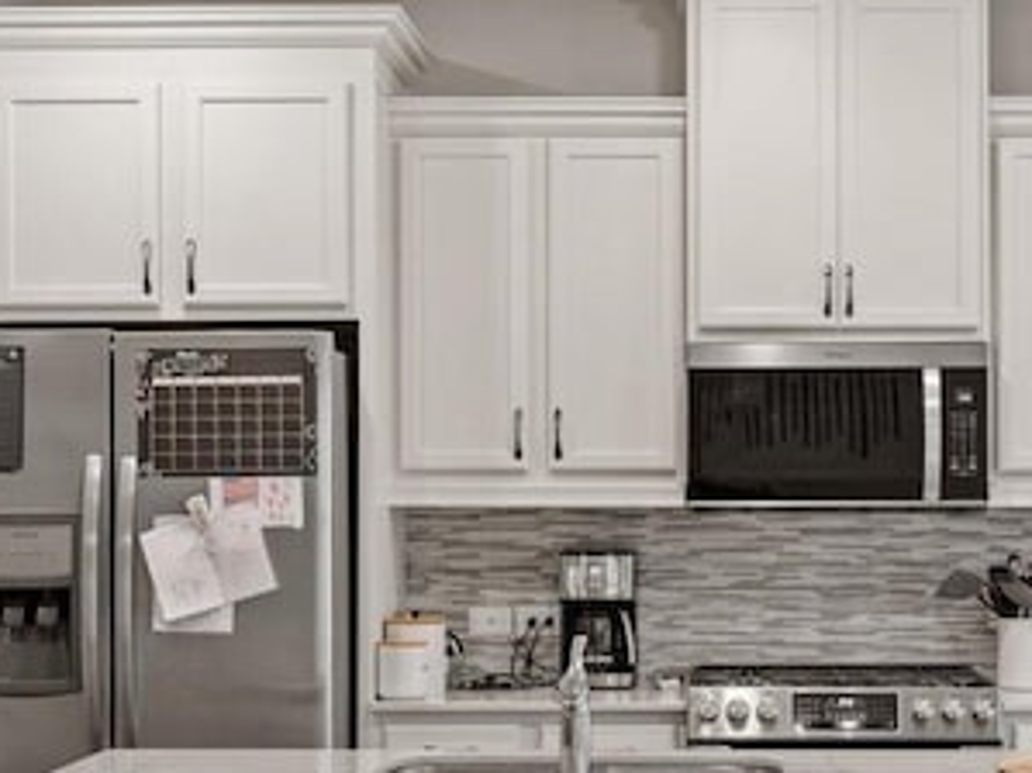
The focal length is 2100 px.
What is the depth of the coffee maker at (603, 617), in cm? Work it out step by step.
Edges: (599, 547), (599, 683)
True span ≈ 35.5 cm
Apparent span = 683 − 547 = 136 px
Depth = focal length × true span ÷ apparent span = 2100 × 35.5 ÷ 136 = 548.2 cm
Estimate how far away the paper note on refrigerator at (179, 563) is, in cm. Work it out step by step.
Edges: (160, 518), (198, 618)
True span ≈ 24.2 cm
Apparent span = √((198 − 160)² + (618 − 518)²) = 107 px
Depth = focal length × true span ÷ apparent span = 2100 × 24.2 ÷ 107 = 475.0 cm
